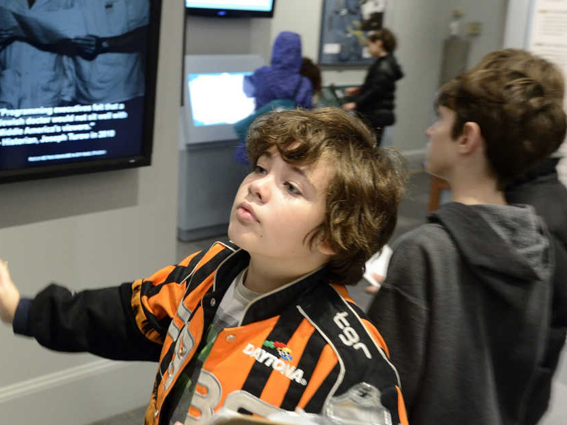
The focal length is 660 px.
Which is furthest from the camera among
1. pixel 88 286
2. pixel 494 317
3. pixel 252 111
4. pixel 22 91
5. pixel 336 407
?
pixel 252 111

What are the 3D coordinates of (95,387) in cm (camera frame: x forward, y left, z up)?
(255, 73, -68)

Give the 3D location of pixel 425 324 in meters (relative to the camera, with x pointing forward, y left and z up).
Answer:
(1.30, -0.27, -0.21)

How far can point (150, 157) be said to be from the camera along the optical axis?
2.34m

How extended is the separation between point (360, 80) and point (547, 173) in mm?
5366

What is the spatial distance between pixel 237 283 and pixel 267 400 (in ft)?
0.72

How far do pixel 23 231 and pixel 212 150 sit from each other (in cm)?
262

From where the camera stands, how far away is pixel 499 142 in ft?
4.79

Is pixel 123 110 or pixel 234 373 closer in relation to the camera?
pixel 234 373

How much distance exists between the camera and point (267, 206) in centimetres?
100

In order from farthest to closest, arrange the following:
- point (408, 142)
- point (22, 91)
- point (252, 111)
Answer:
point (408, 142), point (252, 111), point (22, 91)

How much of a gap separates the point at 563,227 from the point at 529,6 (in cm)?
190

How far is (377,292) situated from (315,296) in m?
0.31

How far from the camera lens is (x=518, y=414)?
1.48 meters

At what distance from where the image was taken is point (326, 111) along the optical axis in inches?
42.9

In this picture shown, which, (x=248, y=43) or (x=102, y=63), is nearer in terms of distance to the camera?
(x=102, y=63)

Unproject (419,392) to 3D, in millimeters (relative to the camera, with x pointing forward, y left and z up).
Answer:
(1348, -263, -351)

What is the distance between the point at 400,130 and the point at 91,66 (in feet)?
18.8

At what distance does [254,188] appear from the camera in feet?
3.35

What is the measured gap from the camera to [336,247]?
1039 millimetres

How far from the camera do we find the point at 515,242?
138cm

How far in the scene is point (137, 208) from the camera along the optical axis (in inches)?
96.7

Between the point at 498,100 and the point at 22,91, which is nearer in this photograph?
the point at 498,100
